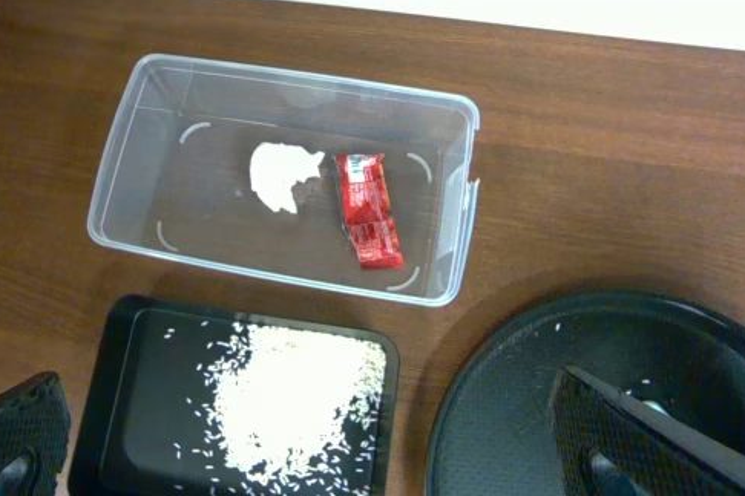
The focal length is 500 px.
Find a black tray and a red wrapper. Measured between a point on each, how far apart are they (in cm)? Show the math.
Black tray: at (138, 418), depth ≈ 47.0 cm
Red wrapper: at (367, 219), depth ≈ 49.8 cm
Gap in the image plane ≈ 29.0 cm
Depth gap = 49.8 - 47.0 = 2.8 cm
Distance = √(gap in the image plane² + depth gap²) = √(29.0² + 2.8²) = 29.1 cm
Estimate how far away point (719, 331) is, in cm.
45.0
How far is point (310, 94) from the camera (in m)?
0.470
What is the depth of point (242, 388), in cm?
47.1
